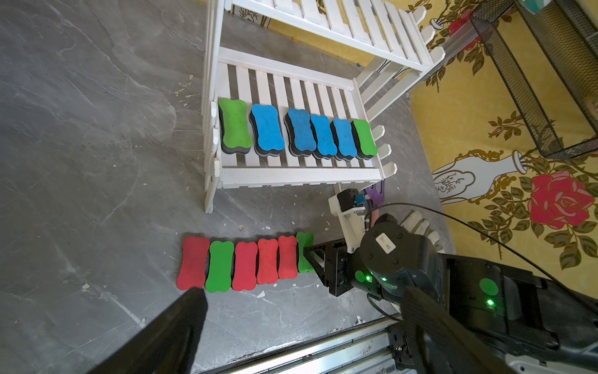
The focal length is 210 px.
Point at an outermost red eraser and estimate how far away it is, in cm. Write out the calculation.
Pixel: (196, 246)
Opposite edges: (181, 262), (205, 265)
Size in pixels = sqrt((205 - 181)^2 + (265 - 262)^2) = 24 px
Physical size: about 3.5 cm
Depth = focal length * physical size / size in pixels = 210 * 3.5 / 24 = 30.6 cm
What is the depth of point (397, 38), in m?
0.29
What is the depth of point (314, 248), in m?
0.37
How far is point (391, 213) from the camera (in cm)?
56.5
